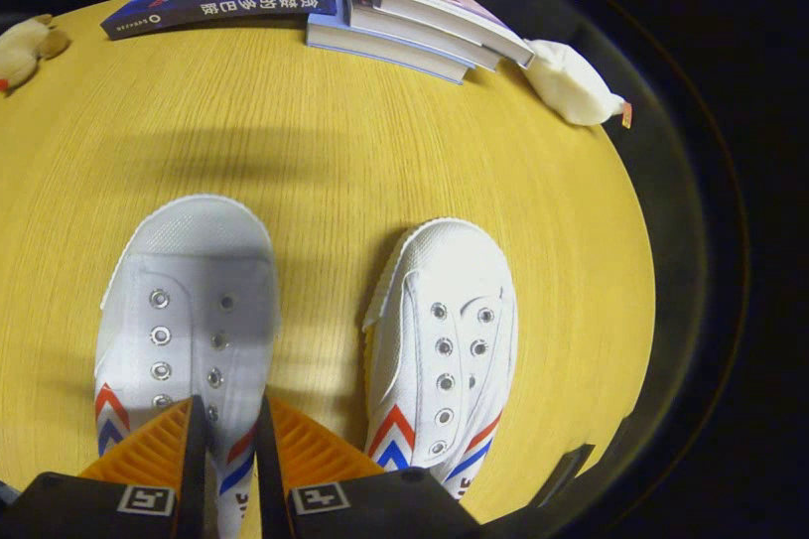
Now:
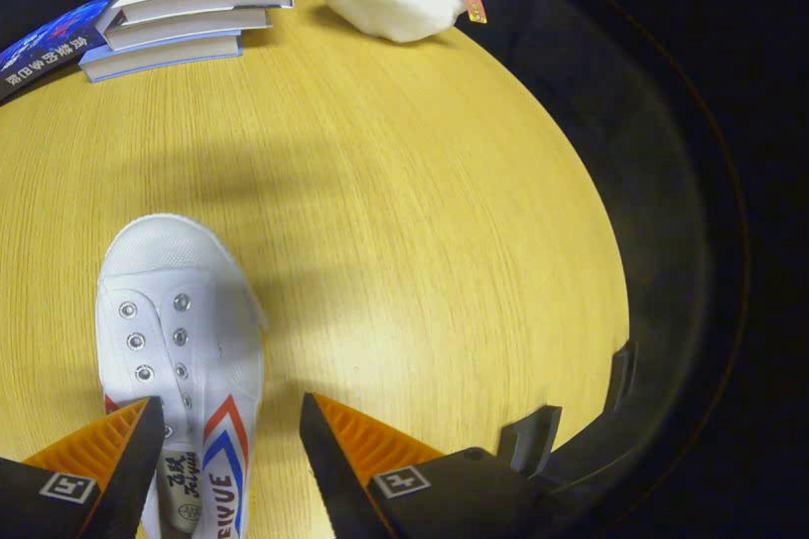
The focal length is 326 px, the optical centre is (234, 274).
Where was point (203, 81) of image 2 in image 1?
[437, 96]
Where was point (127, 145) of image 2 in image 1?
[375, 128]
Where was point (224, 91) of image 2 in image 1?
[458, 114]
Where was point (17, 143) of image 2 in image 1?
[210, 75]
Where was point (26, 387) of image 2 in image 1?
hidden
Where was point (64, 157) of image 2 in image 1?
[291, 111]
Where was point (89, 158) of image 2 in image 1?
[329, 124]
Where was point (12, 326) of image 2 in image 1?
hidden
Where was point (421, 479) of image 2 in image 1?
on the gripper
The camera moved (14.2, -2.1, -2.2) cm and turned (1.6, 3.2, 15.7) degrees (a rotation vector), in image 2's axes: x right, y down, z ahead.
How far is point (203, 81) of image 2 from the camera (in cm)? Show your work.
Same point in image 1: (437, 96)
Lens distortion: too large to triangulate
Depth by eye ≈ 24.3 cm
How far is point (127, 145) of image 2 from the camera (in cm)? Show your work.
Same point in image 1: (375, 128)
Lens distortion: too large to triangulate
Depth by eye ≈ 23.4 cm
